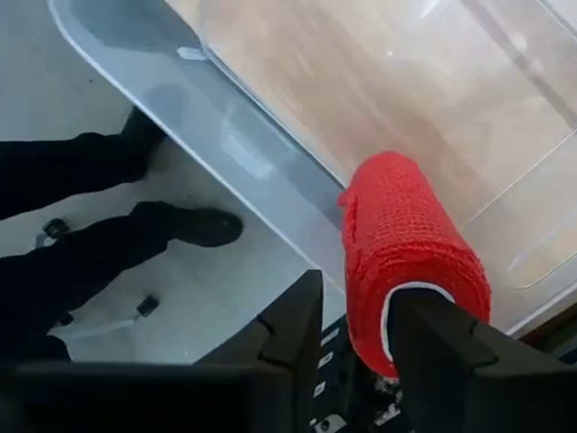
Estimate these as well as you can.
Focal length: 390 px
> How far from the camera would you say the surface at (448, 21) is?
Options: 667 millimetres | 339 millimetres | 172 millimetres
172 millimetres
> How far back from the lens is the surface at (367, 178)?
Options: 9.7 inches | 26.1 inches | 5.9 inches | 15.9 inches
5.9 inches
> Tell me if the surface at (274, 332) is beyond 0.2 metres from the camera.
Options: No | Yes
No
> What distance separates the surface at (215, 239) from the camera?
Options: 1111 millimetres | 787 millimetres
1111 millimetres
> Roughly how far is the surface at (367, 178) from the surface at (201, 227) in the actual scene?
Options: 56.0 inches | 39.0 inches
39.0 inches
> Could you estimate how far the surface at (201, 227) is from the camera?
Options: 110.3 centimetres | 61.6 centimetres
110.3 centimetres
